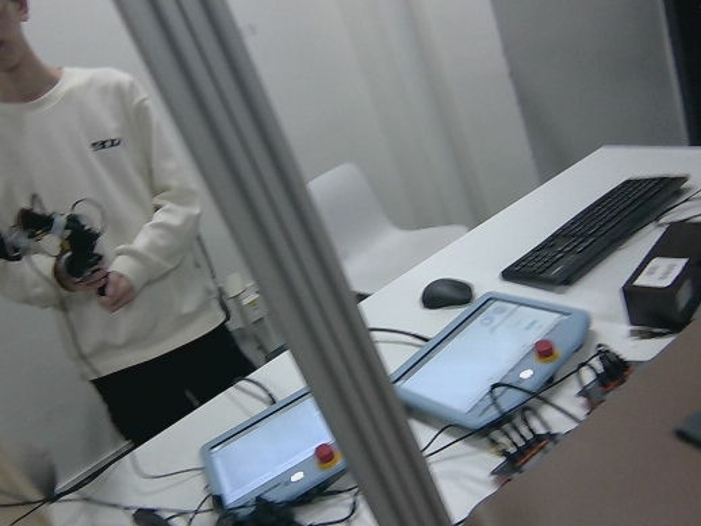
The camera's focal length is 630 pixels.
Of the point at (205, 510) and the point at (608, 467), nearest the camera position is the point at (608, 467).
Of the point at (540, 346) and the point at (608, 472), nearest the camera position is the point at (608, 472).
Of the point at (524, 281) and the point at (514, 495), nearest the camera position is the point at (514, 495).
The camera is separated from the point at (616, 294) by 0.90 meters.
